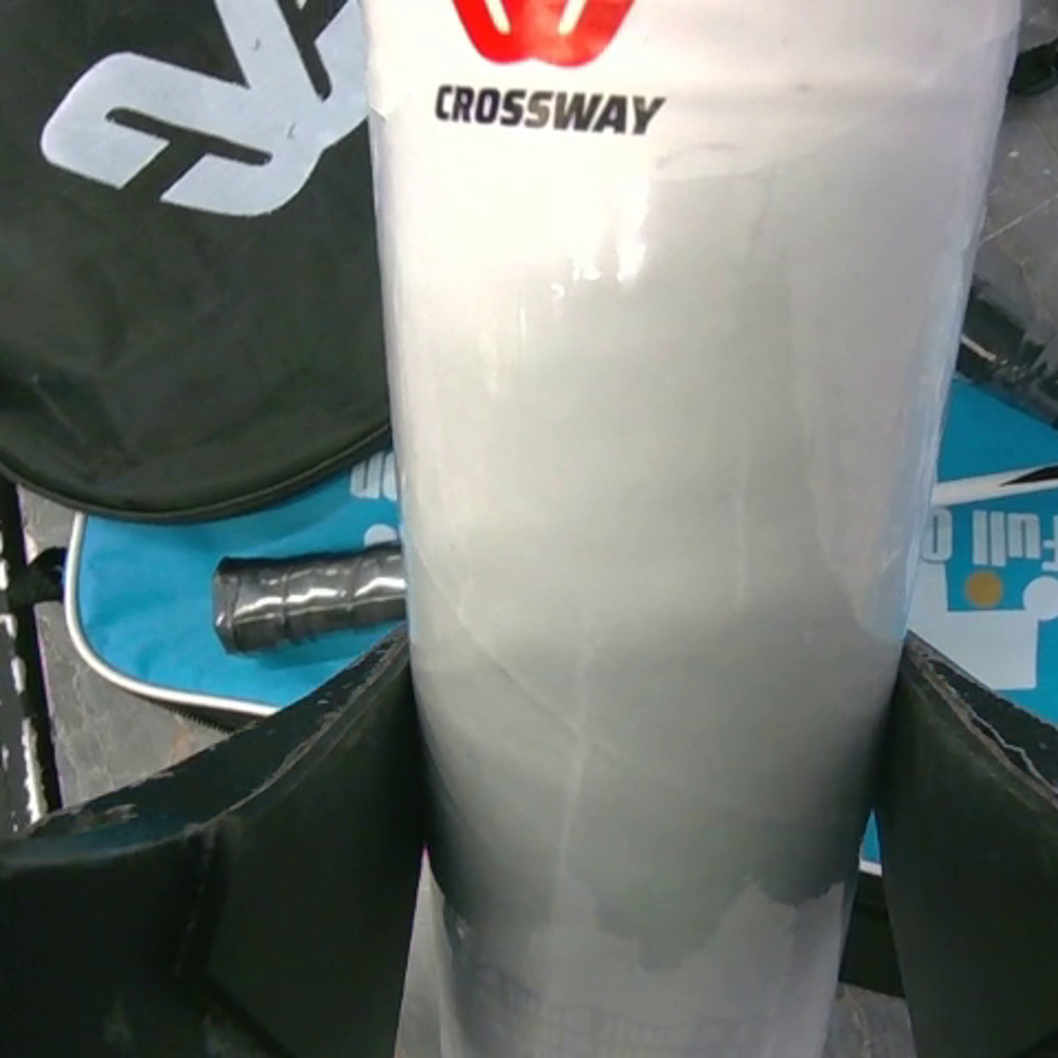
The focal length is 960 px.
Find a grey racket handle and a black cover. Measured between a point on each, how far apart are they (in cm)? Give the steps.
Grey racket handle: at (289, 600), depth ≈ 27.7 cm
Black cover: at (76, 166), depth ≈ 28.3 cm
Gap in the image plane ≈ 14.6 cm
Depth gap = 28.3 - 27.7 = 0.6 cm
Distance = √(gap in the image plane² + depth gap²) = √(14.6² + 0.6²) = 14.6 cm
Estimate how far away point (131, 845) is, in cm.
6.3
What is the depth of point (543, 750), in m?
0.100
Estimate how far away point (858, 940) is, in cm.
29.0
